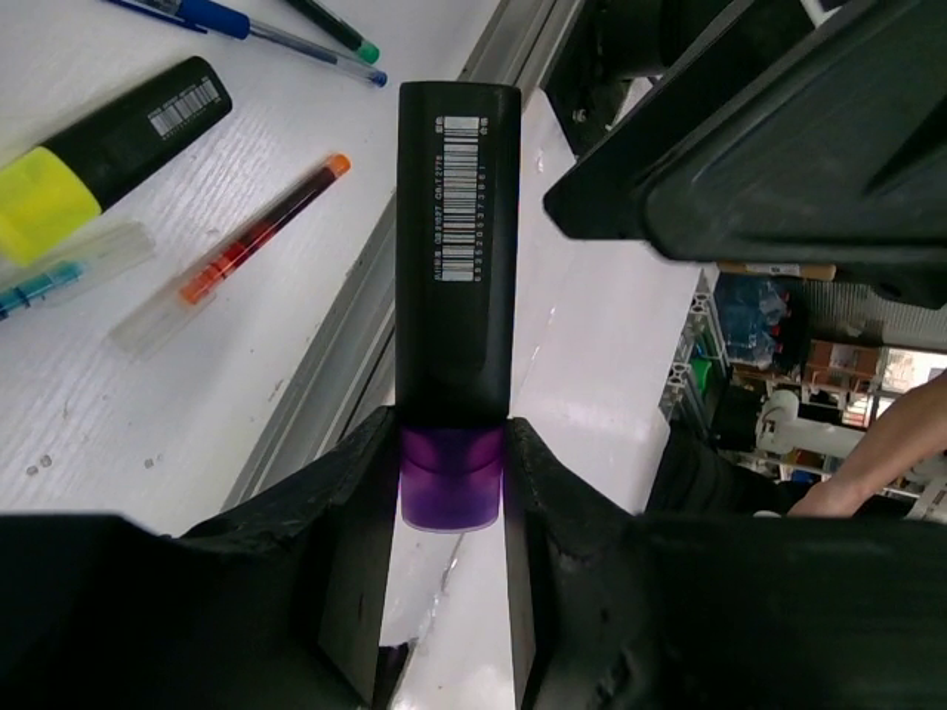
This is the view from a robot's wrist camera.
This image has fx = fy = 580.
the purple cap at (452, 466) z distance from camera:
5.4 inches
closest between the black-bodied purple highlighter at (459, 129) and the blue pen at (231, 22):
The black-bodied purple highlighter
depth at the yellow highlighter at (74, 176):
7.7 inches
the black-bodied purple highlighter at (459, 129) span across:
1.0 inches
